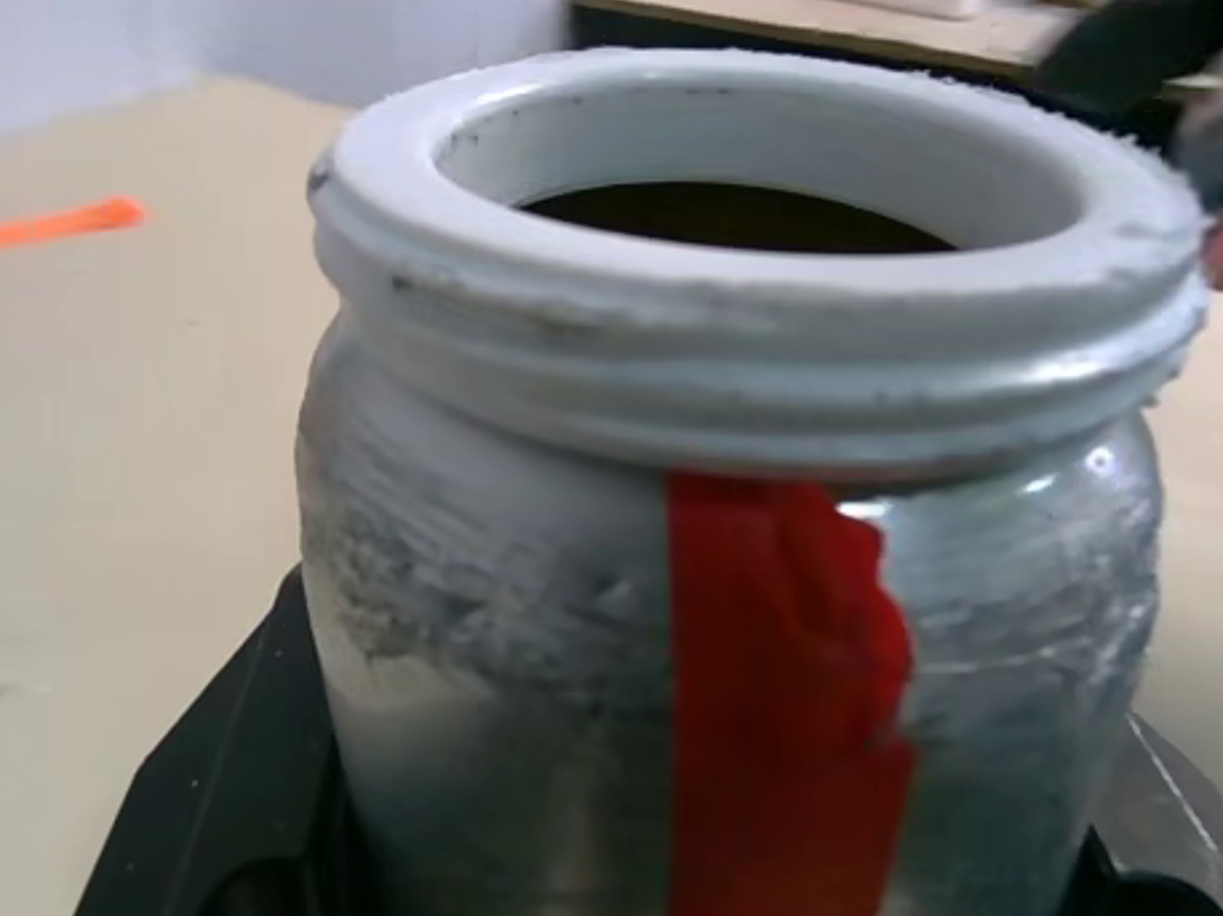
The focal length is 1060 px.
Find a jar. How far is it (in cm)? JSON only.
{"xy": [524, 369], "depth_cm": 5.2}
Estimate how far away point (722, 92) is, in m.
0.065
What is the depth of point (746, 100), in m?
0.065
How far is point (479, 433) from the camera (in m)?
0.054
